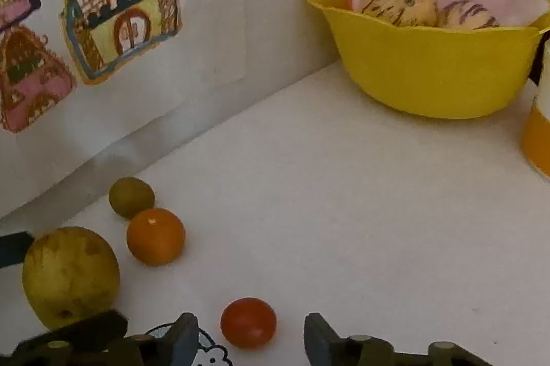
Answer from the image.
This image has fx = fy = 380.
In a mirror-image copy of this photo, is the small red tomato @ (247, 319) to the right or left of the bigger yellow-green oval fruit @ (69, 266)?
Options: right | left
left
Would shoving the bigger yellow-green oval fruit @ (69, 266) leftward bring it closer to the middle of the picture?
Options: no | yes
no
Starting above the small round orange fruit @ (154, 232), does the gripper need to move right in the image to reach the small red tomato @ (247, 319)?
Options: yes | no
yes
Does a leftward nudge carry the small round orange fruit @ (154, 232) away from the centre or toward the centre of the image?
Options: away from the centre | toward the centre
away from the centre
